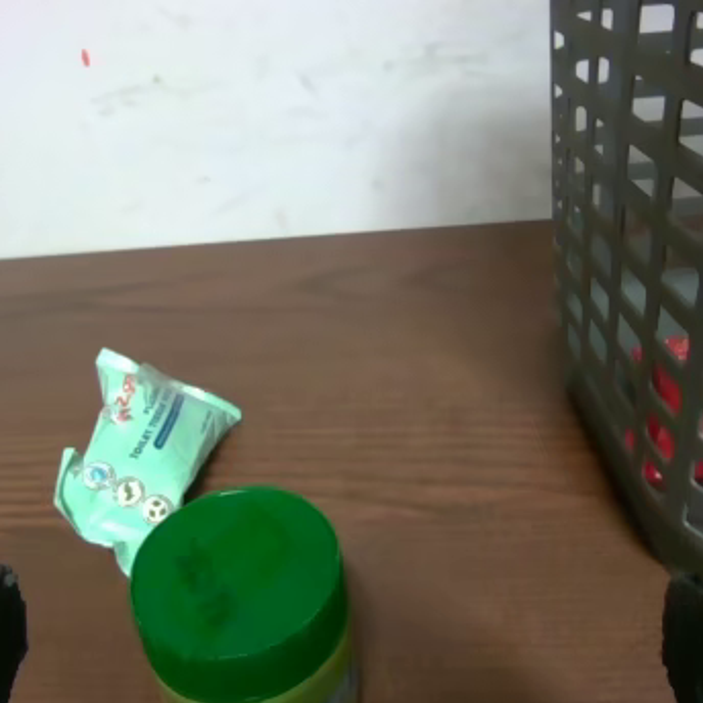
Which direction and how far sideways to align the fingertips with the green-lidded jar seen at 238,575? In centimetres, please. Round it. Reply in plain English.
The lateral move that lines the hand up with the green-lidded jar seen at 238,575 is 3 centimetres left.
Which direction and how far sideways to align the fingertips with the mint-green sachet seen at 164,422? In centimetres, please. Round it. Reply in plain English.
The lateral move that lines the hand up with the mint-green sachet seen at 164,422 is 9 centimetres left.
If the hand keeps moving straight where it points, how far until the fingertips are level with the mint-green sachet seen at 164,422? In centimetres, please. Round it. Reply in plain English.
The gripper's remaining advance to be level with the mint-green sachet seen at 164,422 is 22 centimetres.
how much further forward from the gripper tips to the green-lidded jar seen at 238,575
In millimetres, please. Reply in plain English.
Along the gripper's pointing direction, the green-lidded jar seen at 238,575 lies ahead of the fingertips by 84 millimetres.
